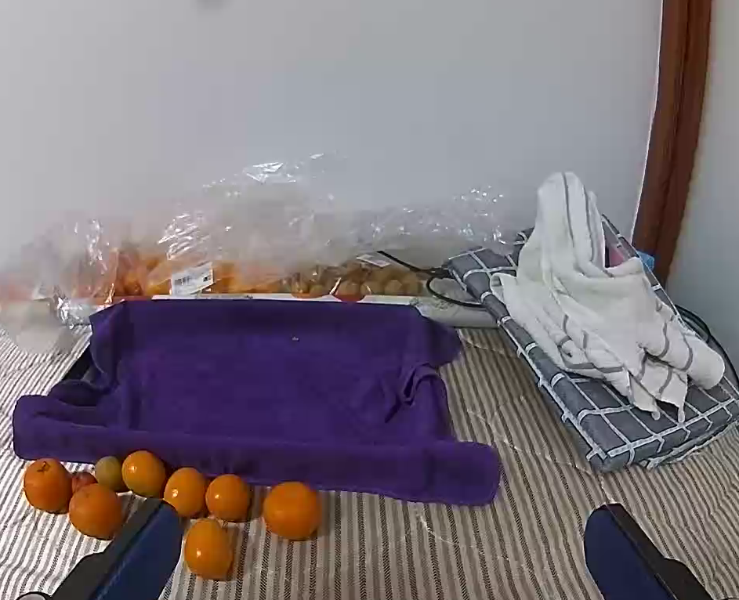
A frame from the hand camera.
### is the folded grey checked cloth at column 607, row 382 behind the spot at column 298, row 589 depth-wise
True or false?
True.

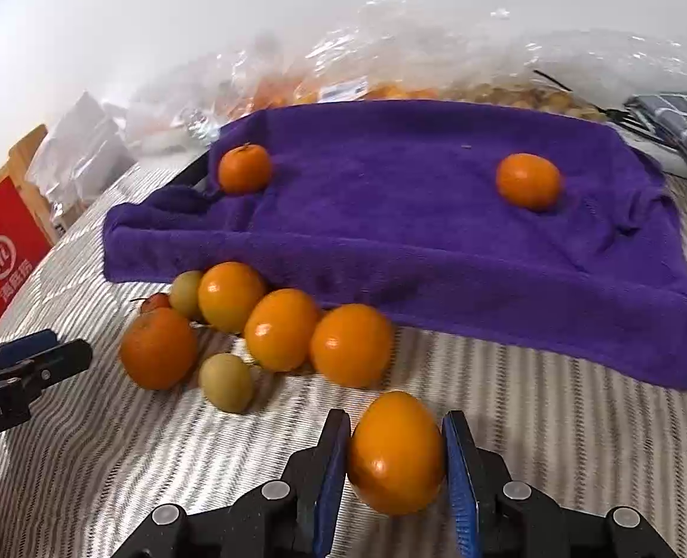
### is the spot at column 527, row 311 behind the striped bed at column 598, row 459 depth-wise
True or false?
True.

